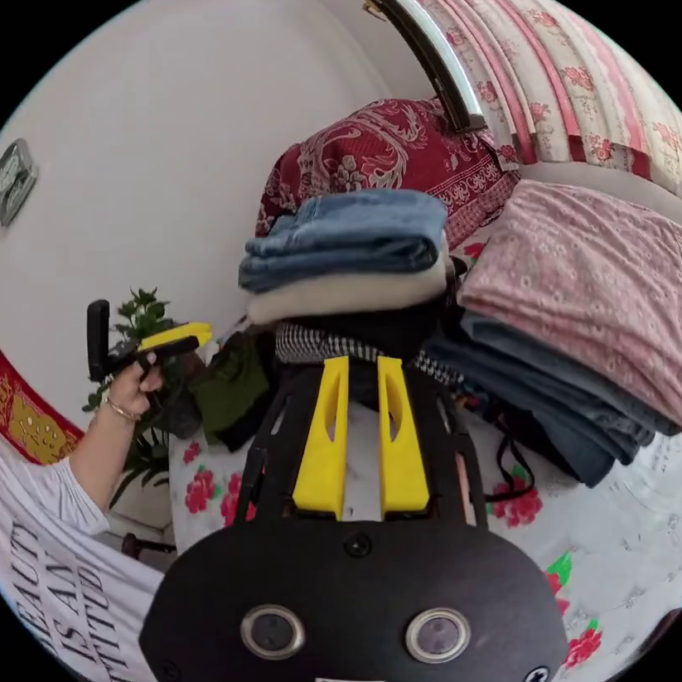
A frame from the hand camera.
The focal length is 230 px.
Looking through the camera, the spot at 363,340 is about 46.7 cm away.
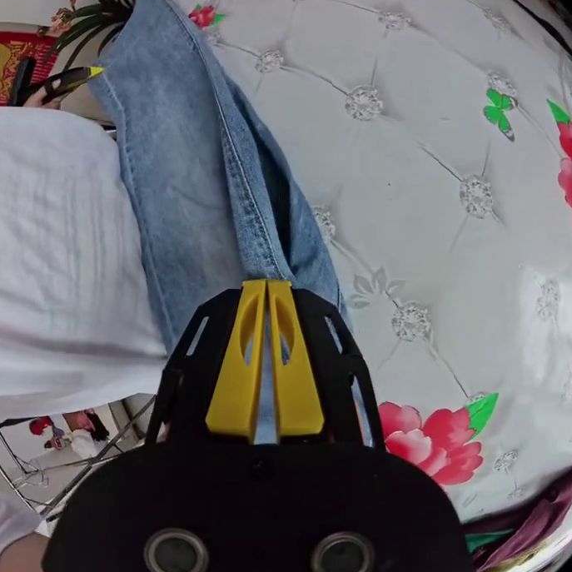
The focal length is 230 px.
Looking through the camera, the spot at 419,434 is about 26.9 cm away.
